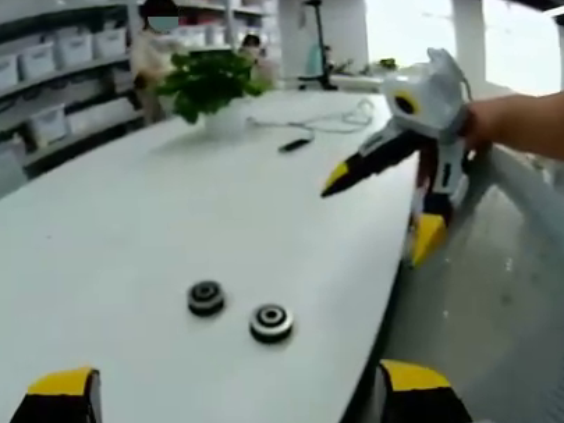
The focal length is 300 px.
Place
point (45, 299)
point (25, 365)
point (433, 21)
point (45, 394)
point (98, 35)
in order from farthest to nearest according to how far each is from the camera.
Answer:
point (433, 21), point (98, 35), point (45, 299), point (25, 365), point (45, 394)

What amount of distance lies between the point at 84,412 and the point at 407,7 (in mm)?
5418

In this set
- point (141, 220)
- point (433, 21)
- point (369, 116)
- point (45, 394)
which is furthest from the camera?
point (433, 21)

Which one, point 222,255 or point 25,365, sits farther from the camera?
point 222,255

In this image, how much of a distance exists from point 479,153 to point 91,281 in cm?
52.3

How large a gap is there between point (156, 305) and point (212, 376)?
4.83 inches

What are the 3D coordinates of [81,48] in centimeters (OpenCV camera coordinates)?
(-146.1, -132.1, 164.4)

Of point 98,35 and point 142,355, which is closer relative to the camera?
point 142,355

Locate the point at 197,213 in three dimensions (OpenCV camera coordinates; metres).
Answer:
(-0.148, 0.003, 0.503)

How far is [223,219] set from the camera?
480mm

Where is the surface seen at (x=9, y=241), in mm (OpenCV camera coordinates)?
(-597, 54, 448)

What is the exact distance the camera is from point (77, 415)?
0.053 meters

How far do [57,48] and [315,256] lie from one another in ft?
7.868

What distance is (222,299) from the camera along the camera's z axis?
30.4 cm

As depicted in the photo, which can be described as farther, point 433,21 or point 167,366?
point 433,21

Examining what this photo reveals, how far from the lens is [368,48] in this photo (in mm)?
4182

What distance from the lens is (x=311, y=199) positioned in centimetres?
52.9

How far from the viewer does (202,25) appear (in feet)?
9.249

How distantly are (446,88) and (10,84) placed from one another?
2.345 m

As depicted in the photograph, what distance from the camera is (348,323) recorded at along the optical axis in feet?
0.947

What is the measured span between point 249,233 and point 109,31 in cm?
239.4

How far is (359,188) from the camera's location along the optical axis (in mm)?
560

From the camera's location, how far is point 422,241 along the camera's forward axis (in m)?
0.233
